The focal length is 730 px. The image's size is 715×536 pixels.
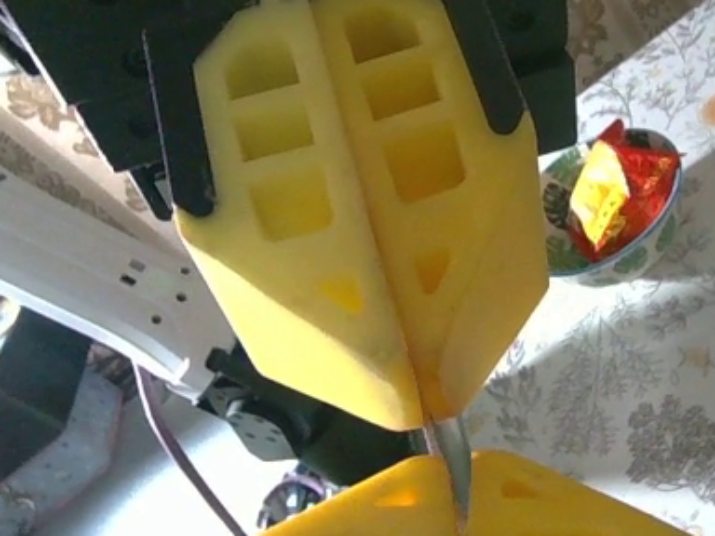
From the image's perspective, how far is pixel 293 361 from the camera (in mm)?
100

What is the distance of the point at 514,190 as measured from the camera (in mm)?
92

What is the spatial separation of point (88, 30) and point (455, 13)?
62mm

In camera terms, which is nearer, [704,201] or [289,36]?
[289,36]

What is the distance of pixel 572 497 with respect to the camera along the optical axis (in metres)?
0.077

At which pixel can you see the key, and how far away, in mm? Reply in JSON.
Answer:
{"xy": [451, 443], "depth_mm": 89}

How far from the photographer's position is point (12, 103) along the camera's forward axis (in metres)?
0.628

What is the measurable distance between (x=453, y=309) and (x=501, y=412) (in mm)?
390

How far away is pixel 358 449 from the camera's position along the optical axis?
1.610ft

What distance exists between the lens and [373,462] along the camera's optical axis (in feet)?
1.611

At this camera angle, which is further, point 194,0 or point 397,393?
point 194,0

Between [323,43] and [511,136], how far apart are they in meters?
0.031

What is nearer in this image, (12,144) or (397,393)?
(397,393)

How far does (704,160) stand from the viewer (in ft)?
1.511

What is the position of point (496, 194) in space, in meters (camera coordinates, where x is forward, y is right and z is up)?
(0.092, 0.018, 0.009)

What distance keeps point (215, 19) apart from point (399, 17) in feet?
0.095

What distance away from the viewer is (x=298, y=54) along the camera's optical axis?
10.3 centimetres

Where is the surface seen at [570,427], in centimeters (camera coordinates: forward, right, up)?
(41.6, 12.3, -9.2)
